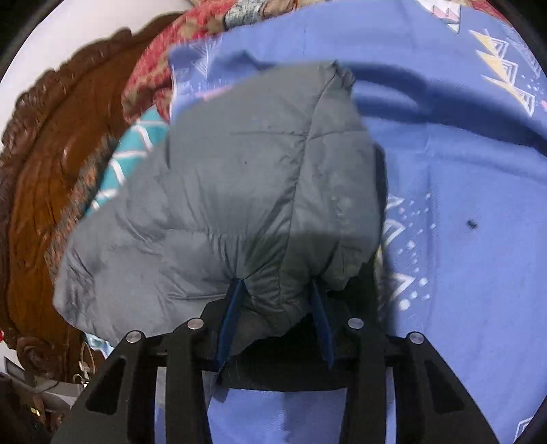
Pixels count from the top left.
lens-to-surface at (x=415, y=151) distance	16.8 cm
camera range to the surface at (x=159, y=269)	13.1 cm
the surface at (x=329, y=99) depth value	11.0 cm
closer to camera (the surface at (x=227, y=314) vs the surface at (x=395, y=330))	the surface at (x=227, y=314)
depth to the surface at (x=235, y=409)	14.9 cm
